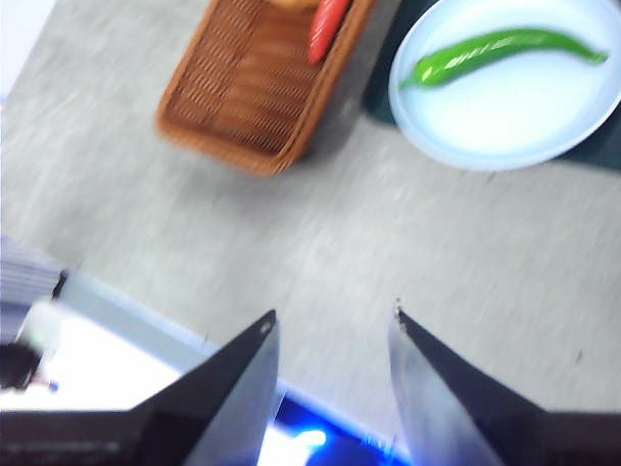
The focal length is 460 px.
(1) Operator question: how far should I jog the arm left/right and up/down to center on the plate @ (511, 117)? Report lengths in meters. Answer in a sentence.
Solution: Lining up the fingers on the plate means moving them 0.159 m to the right and 0.019 m up.
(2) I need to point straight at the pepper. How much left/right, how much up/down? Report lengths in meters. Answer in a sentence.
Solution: Centering the claw on the pepper means moving it 0.145 m to the right and 0.076 m up.
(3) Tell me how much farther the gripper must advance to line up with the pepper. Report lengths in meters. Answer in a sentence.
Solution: The axial distance from the jaws to the pepper is 0.327 m.
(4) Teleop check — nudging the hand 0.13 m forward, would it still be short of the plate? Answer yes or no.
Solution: Yes.
